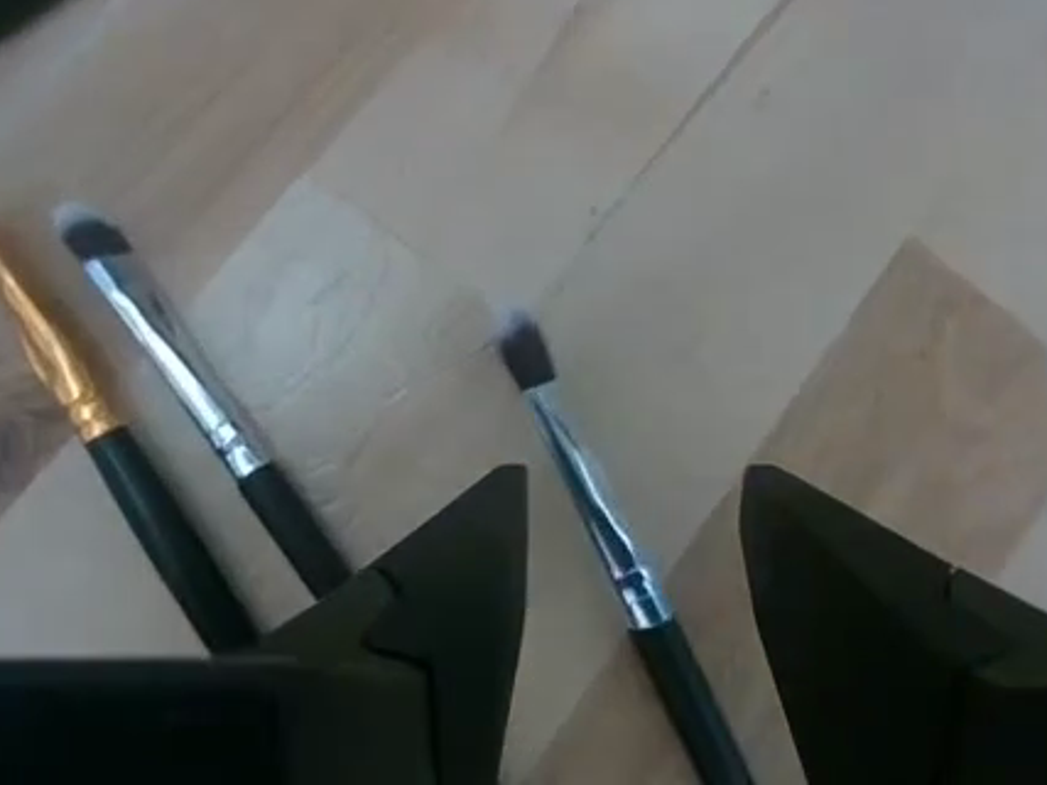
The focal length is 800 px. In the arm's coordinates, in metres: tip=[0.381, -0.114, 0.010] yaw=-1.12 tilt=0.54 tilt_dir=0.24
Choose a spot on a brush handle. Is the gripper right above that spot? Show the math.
Brush handle: at (150, 511)
Spot straight below the gripper: (627, 490)
Error right in the image ≈ -0.072 m
Error up in the image ≈ -0.003 m
Image right, in the arm's axes = (cos(yaw), sin(yaw)) = (cos(-1.12), sin(-1.12)) = (0.436, -0.900)
Image up, in the arm's axes = (-sin(yaw), cos(yaw)) = (0.900, 0.436)
Move = error right × image right + error up × image up = -0.072 × (0.436, -0.900) + (-0.003) × (0.900, 0.436) = (-0.034, 0.063) m
Goal = tip + move = (0.381, -0.114) + (-0.034, 0.063) = (0.347, -0.051) m
Distance to move = √((-0.034)² + 0.063²) = 0.072 m
Lined up (within 0.02 m)? 0.072 ≥ 0.02, so no
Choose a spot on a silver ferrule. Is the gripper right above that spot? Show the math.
Silver ferrule: at (631, 575)
Spot straight below the gripper: (627, 490)
Error right in the image ≈ 0.000 m
Error up in the image ≈ -0.013 m
Image right, in the arm's axes = (cos(yaw), sin(yaw)) = (cos(-1.12), sin(-1.12)) = (0.436, -0.900)
Image up, in the arm's axes = (-sin(yaw), cos(yaw)) = (0.900, 0.436)
Move = error right × image right + error up × image up = 0.000 × (0.436, -0.900) + (-0.013) × (0.900, 0.436) = (-0.012, -0.006) m
Goal = tip + move = (0.381, -0.114) + (-0.012, -0.006) = (0.369, -0.120) m
Distance to move = √((-0.012)² + (-0.006)²) = 0.013 m
Lined up (within 0.02 m)? 0.013 < 0.02, so yes
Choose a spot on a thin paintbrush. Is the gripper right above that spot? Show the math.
Thin paintbrush: at (658, 636)
Spot straight below the gripper: (627, 490)
Error right in the image ≈ 0.004 m
Error up in the image ≈ -0.023 m
Image right, in the arm's axes = (cos(yaw), sin(yaw)) = (cos(-1.12), sin(-1.12)) = (0.436, -0.900)
Image up, in the arm's axes = (-sin(yaw), cos(yaw)) = (0.900, 0.436)
Move = error right × image right + error up × image up = 0.004 × (0.436, -0.900) + (-0.023) × (0.900, 0.436) = (-0.019, -0.014) m
Goal = tip + move = (0.381, -0.114) + (-0.019, -0.014) = (0.362, -0.128) m
Distance to move = √((-0.019)² + (-0.014)²) = 0.024 m
Lined up (within 0.02 m)? 0.024 ≥ 0.02, so no
